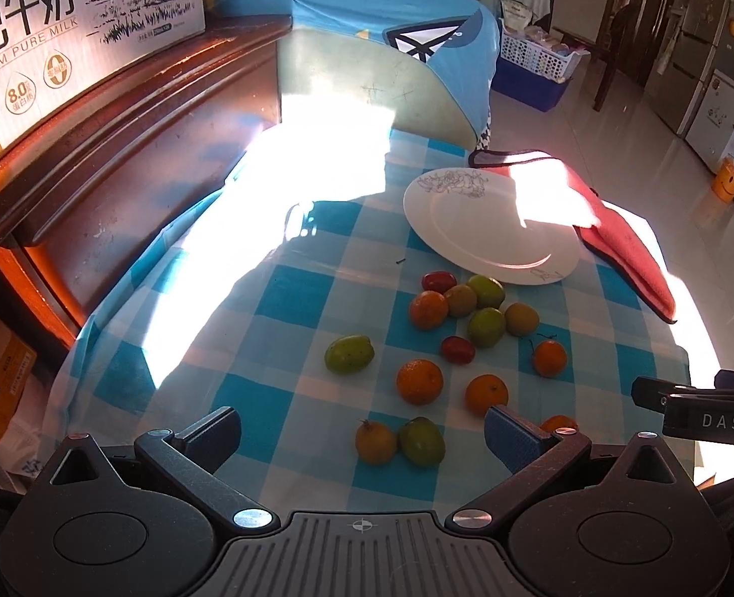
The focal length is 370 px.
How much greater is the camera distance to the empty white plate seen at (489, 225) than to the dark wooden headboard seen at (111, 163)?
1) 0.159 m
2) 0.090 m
1)
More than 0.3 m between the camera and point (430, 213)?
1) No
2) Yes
2)
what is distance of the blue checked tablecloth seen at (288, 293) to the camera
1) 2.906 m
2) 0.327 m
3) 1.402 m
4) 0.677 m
2)
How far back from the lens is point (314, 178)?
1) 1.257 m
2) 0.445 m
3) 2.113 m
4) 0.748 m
2)
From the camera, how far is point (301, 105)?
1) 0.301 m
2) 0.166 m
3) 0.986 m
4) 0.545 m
4)
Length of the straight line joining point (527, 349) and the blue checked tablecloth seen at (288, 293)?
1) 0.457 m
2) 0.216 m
2)
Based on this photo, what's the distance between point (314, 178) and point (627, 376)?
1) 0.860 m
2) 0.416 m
2)
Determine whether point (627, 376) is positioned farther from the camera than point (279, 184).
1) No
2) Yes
1)
